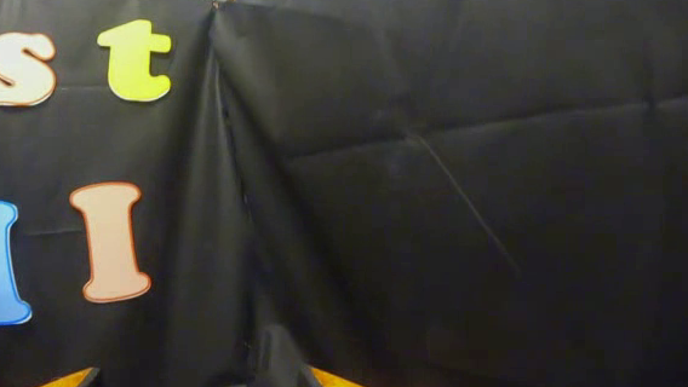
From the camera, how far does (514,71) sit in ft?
1.362

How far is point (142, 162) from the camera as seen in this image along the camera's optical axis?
2.720 feet

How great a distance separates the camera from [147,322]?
0.794 meters

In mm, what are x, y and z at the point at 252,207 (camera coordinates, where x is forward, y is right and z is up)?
(877, -210, -36)

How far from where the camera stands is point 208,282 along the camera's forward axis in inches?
34.05

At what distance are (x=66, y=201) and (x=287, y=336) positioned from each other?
619 mm

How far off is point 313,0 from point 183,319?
2.859 ft

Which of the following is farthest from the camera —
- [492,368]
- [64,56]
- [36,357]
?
[64,56]

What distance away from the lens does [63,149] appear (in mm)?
694

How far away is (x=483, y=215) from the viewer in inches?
18.42

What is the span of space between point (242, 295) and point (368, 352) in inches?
15.09

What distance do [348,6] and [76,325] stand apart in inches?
36.90

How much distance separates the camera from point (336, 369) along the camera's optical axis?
706mm

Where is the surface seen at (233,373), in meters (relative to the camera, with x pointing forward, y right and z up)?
(0.851, -0.246, -0.514)

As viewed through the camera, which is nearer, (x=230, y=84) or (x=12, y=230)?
(x=12, y=230)

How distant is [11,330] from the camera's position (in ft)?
1.814

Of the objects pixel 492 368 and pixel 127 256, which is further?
pixel 127 256

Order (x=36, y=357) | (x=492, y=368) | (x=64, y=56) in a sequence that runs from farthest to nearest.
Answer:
(x=64, y=56) → (x=36, y=357) → (x=492, y=368)

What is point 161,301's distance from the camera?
826 millimetres

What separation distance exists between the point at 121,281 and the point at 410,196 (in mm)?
670

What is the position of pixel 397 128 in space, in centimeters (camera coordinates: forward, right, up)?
(55.7, 8.2, 10.4)

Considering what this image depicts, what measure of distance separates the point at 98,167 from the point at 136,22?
1.596 feet

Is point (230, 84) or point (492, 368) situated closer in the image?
point (492, 368)
